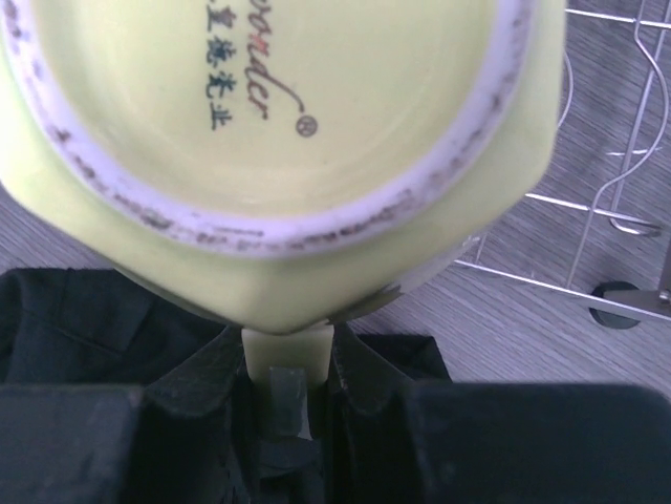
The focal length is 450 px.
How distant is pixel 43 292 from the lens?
0.161 m

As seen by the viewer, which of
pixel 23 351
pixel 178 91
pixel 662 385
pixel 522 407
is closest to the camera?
pixel 522 407

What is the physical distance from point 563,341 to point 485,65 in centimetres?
20.8

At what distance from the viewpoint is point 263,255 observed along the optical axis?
62mm

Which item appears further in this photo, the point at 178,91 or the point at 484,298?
the point at 484,298

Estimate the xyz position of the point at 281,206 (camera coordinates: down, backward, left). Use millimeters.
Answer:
(-6, -63, 8)

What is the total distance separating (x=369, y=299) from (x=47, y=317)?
0.468 feet

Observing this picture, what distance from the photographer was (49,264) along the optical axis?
249 mm

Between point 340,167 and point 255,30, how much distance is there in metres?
0.022

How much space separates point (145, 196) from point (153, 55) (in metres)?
0.020

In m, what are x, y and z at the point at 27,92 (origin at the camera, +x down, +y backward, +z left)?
(-0.022, -0.059, 0.042)

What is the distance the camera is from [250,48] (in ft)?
0.205

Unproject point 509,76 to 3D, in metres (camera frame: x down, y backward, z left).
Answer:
(-0.024, -0.063, -0.023)

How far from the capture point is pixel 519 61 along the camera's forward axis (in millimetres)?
63

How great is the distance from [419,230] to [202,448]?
0.041 meters

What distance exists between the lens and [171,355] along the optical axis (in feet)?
0.612

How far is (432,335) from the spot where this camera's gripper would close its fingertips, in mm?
112

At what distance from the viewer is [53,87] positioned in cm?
5.9

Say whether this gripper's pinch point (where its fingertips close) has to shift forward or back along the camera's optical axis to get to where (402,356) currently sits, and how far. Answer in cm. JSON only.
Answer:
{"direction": "forward", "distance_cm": 7.5}

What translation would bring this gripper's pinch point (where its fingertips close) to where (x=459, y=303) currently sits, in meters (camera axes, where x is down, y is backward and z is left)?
(0.007, -0.090, -0.078)

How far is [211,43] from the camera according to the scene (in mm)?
62

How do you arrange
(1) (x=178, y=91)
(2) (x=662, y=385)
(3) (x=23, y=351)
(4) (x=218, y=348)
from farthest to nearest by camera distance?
1. (2) (x=662, y=385)
2. (3) (x=23, y=351)
3. (4) (x=218, y=348)
4. (1) (x=178, y=91)

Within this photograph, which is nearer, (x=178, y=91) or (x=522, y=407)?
(x=522, y=407)

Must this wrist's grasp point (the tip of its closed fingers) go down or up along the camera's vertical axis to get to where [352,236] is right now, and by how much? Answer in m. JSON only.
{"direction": "up", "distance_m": 0.022}

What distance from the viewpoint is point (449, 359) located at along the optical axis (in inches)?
9.30
